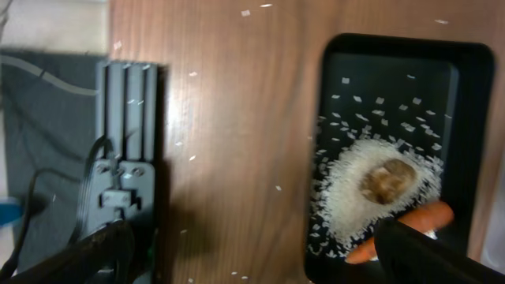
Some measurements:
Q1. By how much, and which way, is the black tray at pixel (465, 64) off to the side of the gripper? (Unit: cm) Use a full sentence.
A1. Compared with the fingertips, the black tray at pixel (465, 64) sits off to the side by 24 cm right.

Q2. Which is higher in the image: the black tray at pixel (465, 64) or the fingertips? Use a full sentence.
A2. In the image, the black tray at pixel (465, 64) appears higher than the fingertips.

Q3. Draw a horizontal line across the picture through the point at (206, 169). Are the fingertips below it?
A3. Yes.

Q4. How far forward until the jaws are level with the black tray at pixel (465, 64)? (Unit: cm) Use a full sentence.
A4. For the fingertips to be even with the black tray at pixel (465, 64), the arm must advance 23 cm.

